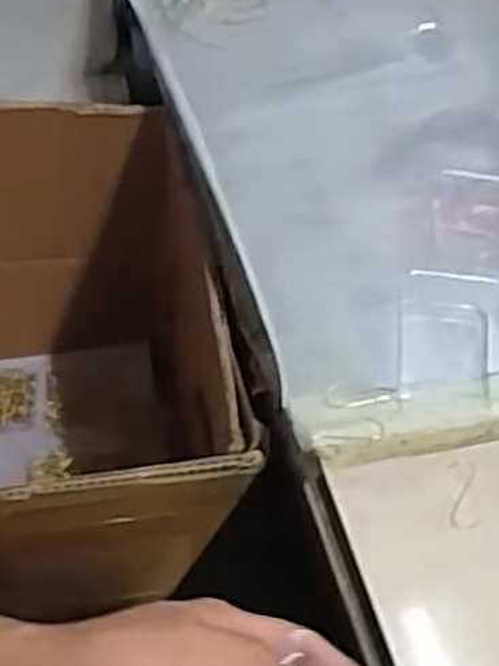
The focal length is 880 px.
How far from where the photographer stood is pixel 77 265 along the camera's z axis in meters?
0.814

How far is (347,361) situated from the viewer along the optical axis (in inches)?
19.95

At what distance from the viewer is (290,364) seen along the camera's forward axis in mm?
507

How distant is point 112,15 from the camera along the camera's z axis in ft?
2.665

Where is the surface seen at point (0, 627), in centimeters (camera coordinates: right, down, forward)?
(-10.2, 12.1, 34.1)

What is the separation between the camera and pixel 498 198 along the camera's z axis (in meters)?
0.598

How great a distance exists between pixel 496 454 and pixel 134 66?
1.738 ft

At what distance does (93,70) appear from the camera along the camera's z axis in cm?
83.3

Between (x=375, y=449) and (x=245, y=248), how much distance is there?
162 millimetres

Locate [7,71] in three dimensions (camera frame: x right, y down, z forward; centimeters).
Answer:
(-21.6, -22.7, 80.8)

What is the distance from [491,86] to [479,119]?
37mm

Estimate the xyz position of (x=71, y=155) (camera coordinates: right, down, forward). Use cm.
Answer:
(-14.2, -13.8, 71.9)

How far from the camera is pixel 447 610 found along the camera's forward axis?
418mm

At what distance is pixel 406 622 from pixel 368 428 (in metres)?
0.111

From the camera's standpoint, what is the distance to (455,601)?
421 millimetres

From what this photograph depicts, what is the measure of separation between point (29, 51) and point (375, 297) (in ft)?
1.434

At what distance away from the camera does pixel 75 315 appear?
87.5 cm

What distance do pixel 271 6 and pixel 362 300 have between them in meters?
0.310
